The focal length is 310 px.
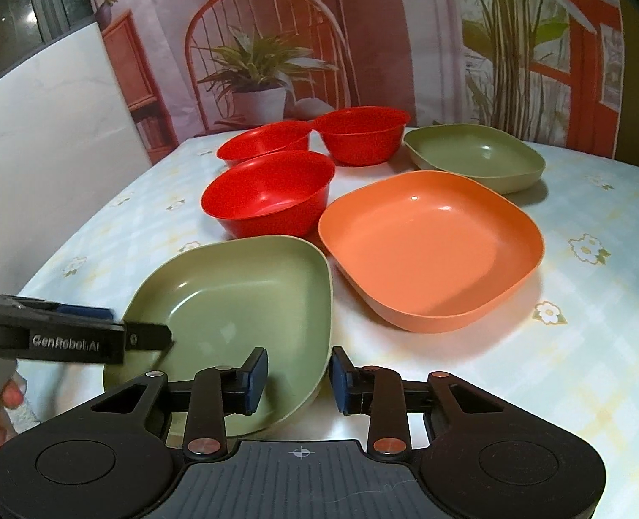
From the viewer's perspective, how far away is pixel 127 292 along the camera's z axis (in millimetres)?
261

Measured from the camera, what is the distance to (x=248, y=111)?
66.0 cm

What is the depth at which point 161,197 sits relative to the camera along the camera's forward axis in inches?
16.10

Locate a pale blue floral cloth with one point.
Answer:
(586,322)

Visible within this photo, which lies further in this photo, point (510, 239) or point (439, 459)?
point (510, 239)

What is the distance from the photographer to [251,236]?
223mm

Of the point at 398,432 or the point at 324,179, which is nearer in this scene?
the point at 398,432

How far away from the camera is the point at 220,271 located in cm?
21.6

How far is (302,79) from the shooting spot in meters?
0.560

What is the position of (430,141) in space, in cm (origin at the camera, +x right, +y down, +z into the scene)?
(13.7, -14.6, 35.1)

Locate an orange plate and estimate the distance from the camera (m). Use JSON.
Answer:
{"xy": [431, 242], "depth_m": 0.230}

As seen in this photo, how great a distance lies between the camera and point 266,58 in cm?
55.0

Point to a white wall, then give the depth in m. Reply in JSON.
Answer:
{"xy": [59, 132], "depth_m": 0.740}

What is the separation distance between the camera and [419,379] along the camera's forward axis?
0.507ft

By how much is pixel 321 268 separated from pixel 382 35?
1.581ft

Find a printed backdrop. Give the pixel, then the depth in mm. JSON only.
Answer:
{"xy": [270, 69], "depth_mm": 566}

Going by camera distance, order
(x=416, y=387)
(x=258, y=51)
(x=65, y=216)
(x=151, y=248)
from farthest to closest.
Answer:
(x=65, y=216) → (x=258, y=51) → (x=151, y=248) → (x=416, y=387)

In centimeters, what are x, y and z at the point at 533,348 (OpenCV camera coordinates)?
(12.9, 5.0, 15.2)

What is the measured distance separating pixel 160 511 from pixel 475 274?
0.217 m

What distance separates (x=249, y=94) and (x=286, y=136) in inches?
13.44

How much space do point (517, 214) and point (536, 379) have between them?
12.0cm
